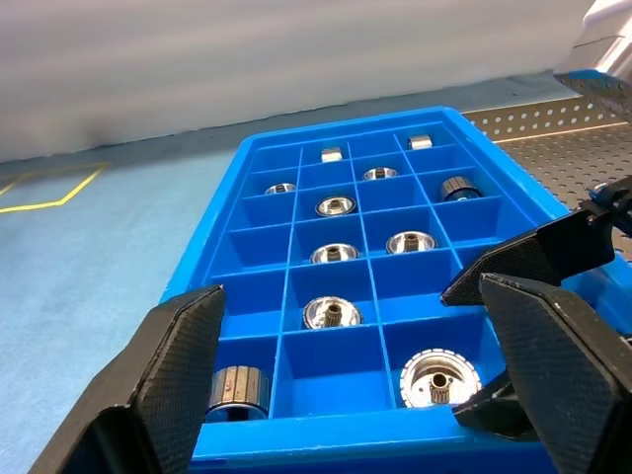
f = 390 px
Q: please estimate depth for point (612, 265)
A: 17.6 centimeters, roughly.
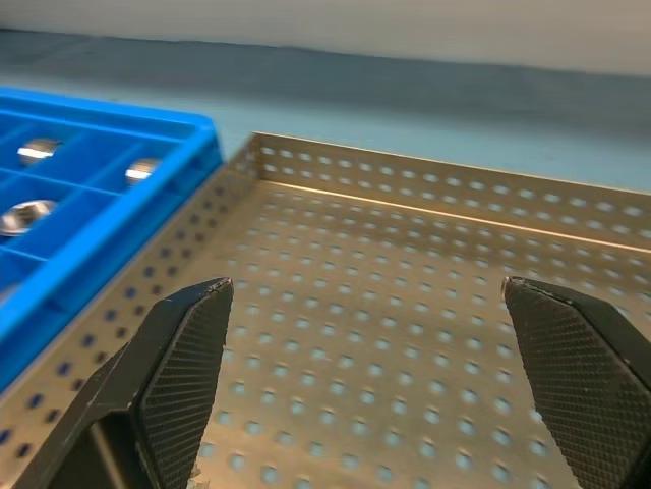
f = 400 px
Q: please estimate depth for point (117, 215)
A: 22.9 centimeters, roughly.
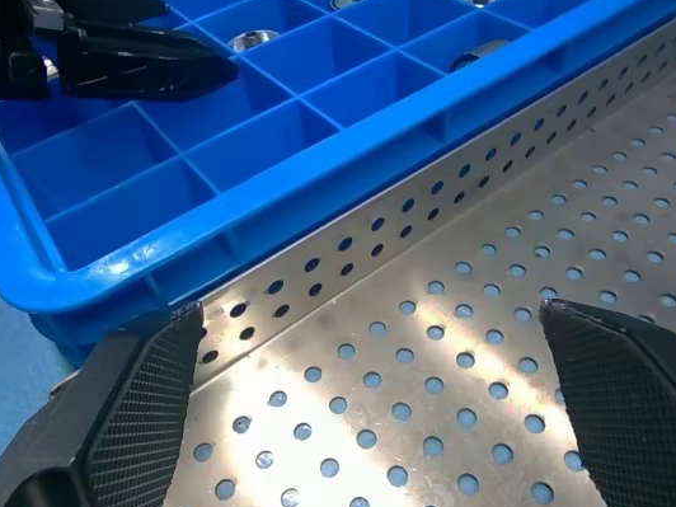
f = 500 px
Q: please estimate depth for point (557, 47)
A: 22.0 centimeters, roughly.
